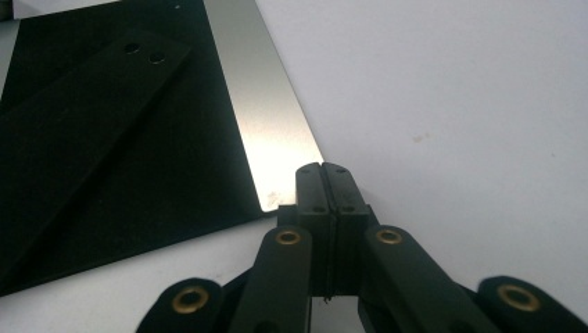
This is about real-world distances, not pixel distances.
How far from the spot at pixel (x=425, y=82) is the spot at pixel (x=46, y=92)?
~17.3 cm

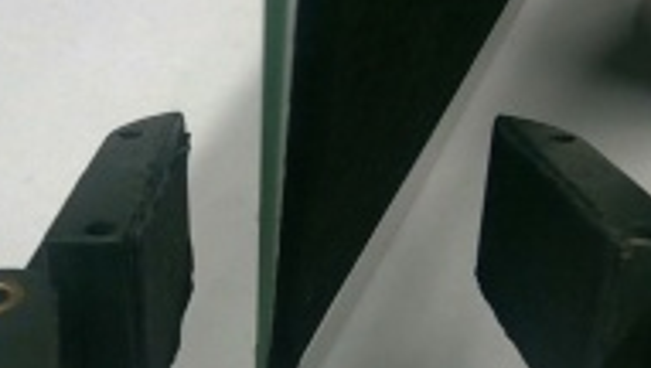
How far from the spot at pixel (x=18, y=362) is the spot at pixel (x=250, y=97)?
~11.0 cm

